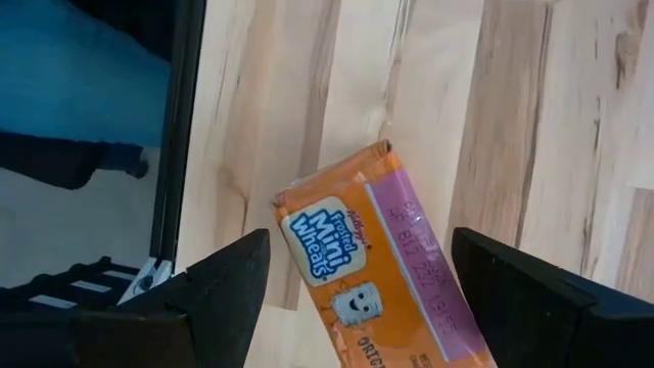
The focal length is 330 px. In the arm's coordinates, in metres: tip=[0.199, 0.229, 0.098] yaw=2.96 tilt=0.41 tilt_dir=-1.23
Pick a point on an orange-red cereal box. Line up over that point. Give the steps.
Orange-red cereal box: pixel (380, 268)
Spot straight below the gripper: (364, 240)
Offset right in the image ≈ 0.006 m
Offset up in the image ≈ -0.005 m
Image right, in the arm's axes = (cos(yaw), sin(yaw)) = (cos(2.96), sin(2.96)) = (-0.984, 0.181)
Image up, in the arm's axes = (-sin(yaw), cos(yaw)) = (-0.181, -0.984)
Move = offset right * image right + offset up * image up = 0.006 * (-0.984, 0.181) + (-0.005) * (-0.181, -0.984) = (-0.005, 0.006) m
Goal = tip + move = (0.199, 0.229) + (-0.005, 0.006) = (0.194, 0.235) m
Length of the move = sqrt((-0.005)^2 + 0.006^2) = 0.008 m
Lined up before the move (within 0.02 m)? 0.008 < 0.02, so yes
